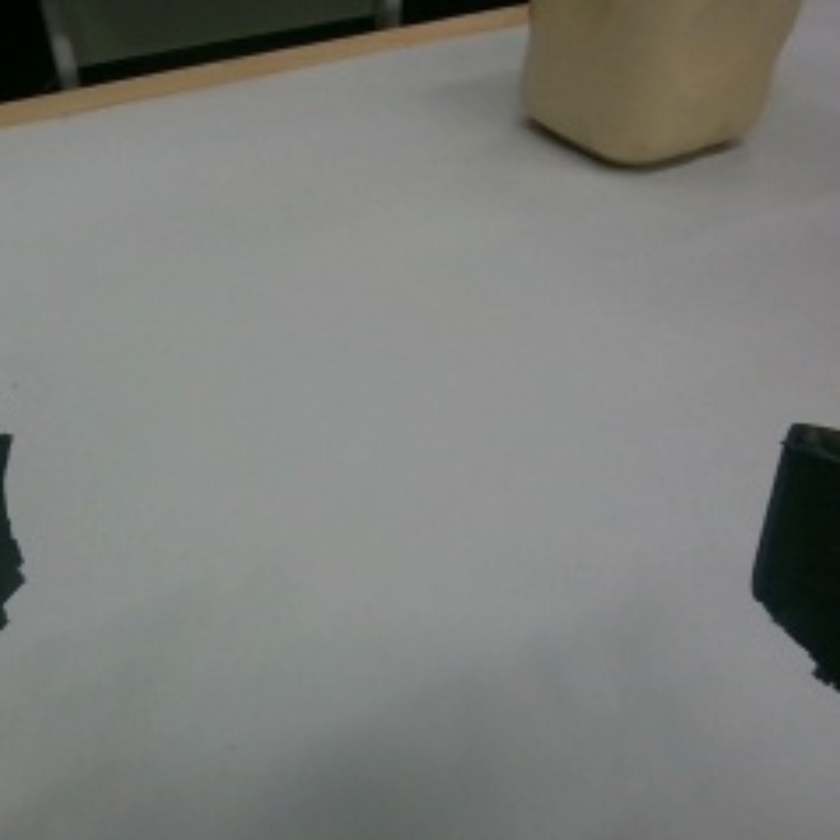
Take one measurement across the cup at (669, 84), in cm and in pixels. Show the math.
Actual size: about 9.6 cm
Endpoints: (523, 84), (768, 84)
Size in pixels = 768 - 523 = 245 px
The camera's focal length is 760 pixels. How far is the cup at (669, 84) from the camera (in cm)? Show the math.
Distance from the camera = focal length * actual size / size in pixels = 760 * 9.6 / 245 = 29.8 cm
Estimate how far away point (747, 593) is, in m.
0.164
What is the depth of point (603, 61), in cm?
29.1
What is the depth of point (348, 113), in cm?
37.0
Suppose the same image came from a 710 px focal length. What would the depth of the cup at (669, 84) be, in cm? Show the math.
Distance from the camera = focal length * actual size / size in pixels = 710 * 9.6 / 245 = 27.8 cm
